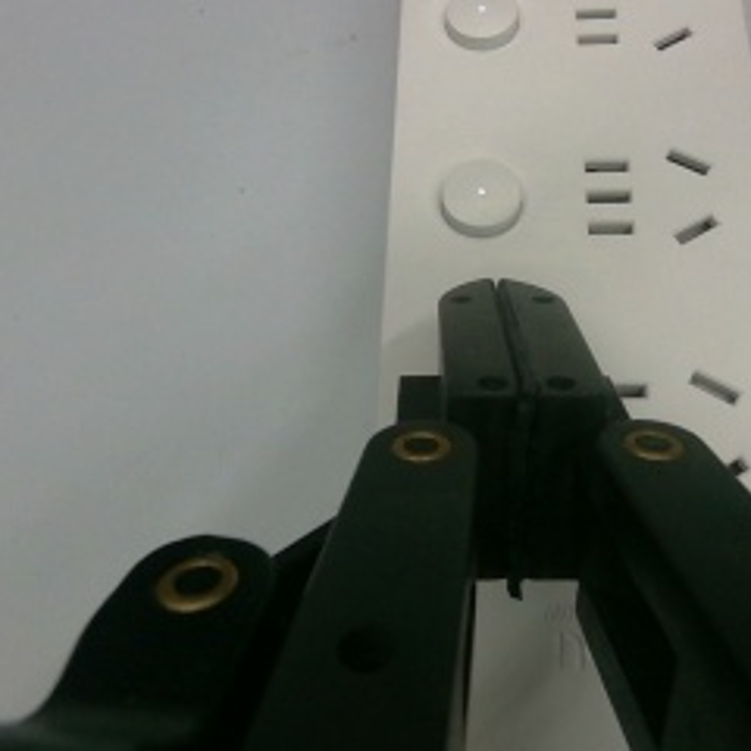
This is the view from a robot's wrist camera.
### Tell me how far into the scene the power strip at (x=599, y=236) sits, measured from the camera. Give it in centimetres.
12.2 cm

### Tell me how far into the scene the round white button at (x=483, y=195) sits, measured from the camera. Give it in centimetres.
12.5 cm

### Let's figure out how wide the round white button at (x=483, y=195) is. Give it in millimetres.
15 mm

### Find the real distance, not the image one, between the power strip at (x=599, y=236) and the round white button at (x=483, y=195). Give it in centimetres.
2.2 cm

